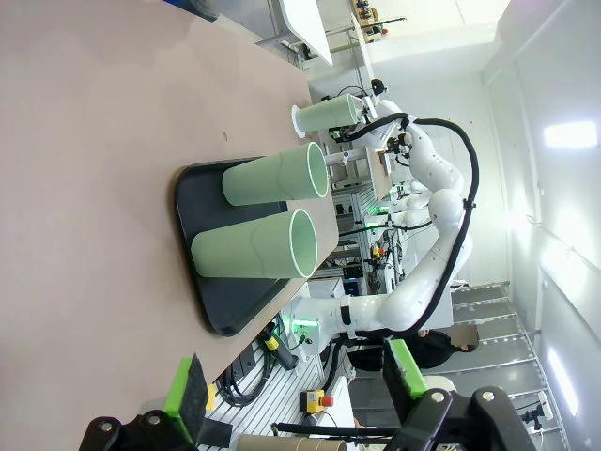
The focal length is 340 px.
the tall mint-green cup seen at [274, 246] width estimate: 7.0 cm
the tall mint-green cup seen at [274, 246] length: 16.8 cm
line length the tall mint-green cup seen at [274, 246] to the black rectangular tray seen at [230, 303]: 18.6 cm
which farther the black rectangular tray or the tall mint-green cup seen at [274, 246]: the black rectangular tray
